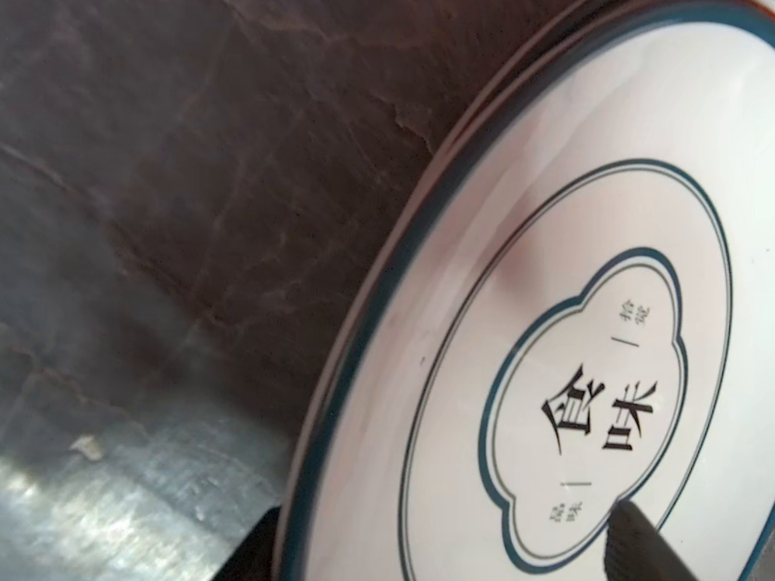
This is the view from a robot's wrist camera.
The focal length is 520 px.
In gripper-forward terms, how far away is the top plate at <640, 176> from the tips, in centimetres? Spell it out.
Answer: Six centimetres
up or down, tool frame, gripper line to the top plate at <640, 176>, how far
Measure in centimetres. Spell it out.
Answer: Four centimetres up
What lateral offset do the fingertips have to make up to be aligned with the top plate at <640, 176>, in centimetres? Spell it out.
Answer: Five centimetres right
